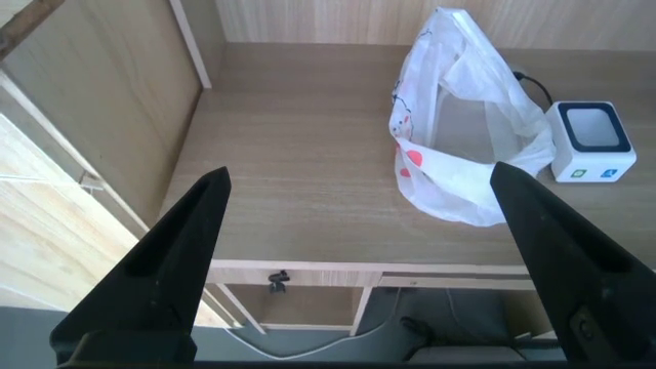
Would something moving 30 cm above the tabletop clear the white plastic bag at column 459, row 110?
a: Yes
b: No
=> a
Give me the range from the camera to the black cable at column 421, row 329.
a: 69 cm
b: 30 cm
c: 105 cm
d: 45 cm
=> c
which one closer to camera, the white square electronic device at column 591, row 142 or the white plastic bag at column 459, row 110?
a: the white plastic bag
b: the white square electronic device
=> b
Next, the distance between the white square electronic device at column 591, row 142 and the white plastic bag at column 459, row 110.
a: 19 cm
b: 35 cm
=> a
